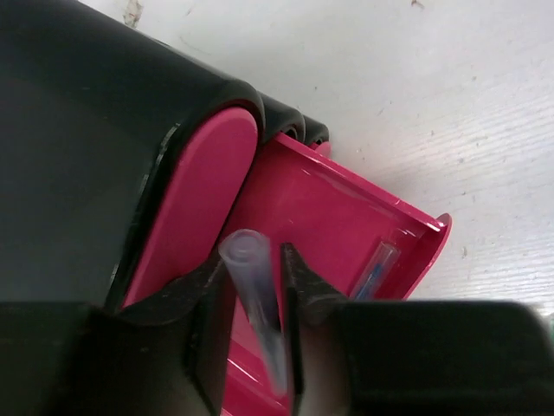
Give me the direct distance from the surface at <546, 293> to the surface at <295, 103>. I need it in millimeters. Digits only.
224
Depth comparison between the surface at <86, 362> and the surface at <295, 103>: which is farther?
surface at <295, 103>
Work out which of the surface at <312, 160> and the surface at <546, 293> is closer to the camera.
surface at <312, 160>
